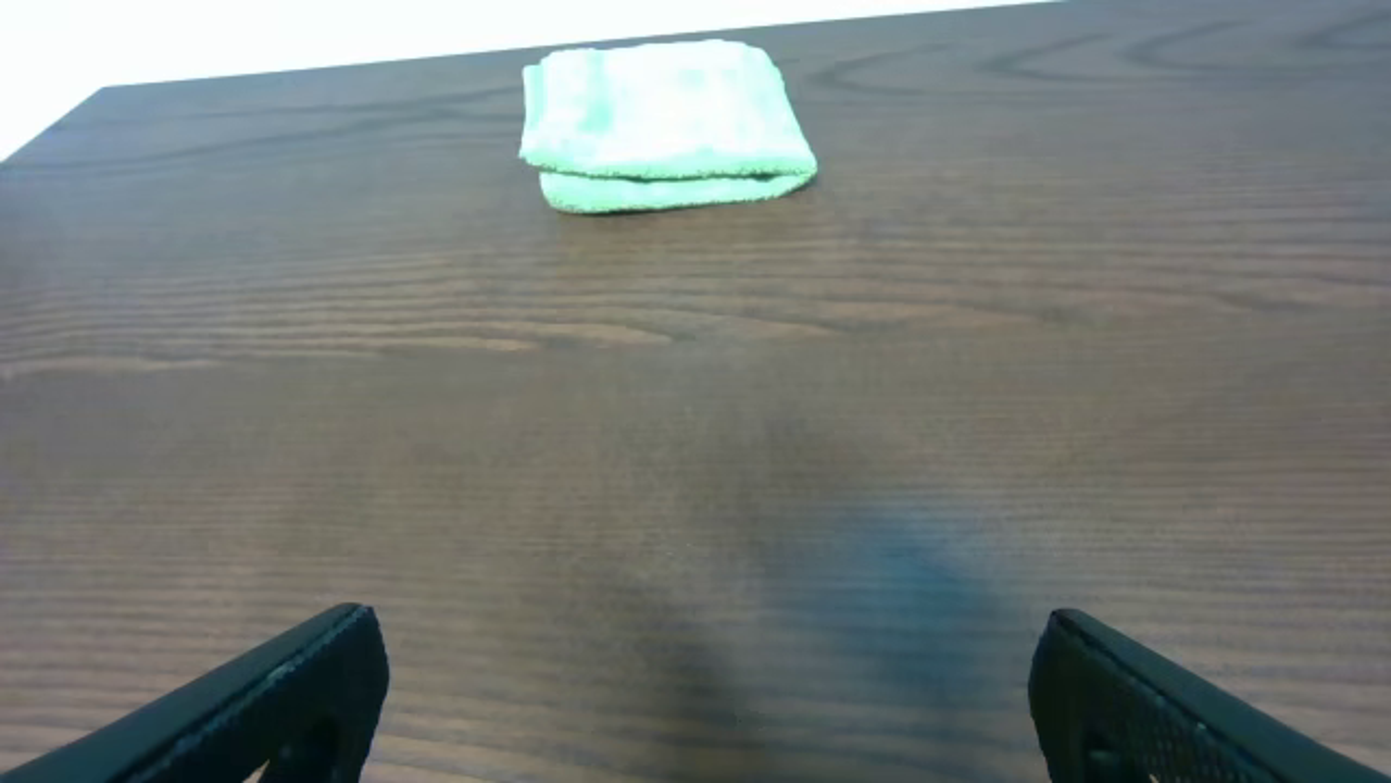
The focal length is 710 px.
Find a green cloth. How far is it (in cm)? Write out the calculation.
Position in the image: (659, 131)
Endpoints: (523, 136), (794, 116)
Size in the image = √((794 - 523)² + (136 - 116)²) = 272 px
Real size ≈ 14.7 cm
Depth = focal length · real size / size in the image = 710 · 14.7 / 272 = 38.4 cm
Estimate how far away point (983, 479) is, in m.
0.251
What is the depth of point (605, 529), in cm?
25.3
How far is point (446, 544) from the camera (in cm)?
25.5
